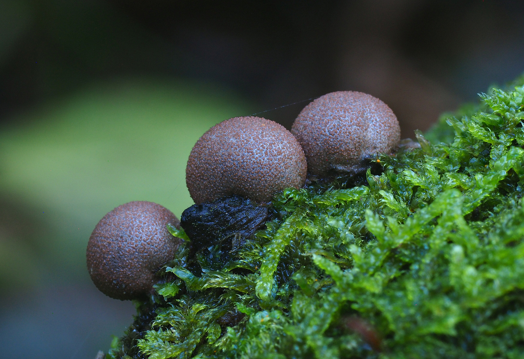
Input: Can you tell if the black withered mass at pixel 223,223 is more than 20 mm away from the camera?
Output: Yep.
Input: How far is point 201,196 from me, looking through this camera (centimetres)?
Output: 4.3 cm.
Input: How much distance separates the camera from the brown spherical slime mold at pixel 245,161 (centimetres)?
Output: 4.1 cm.
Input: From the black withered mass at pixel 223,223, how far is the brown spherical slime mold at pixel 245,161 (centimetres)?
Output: 0.6 cm.
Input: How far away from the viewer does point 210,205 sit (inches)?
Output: 1.7 in.
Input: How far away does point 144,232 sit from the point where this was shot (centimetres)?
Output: 4.4 cm.
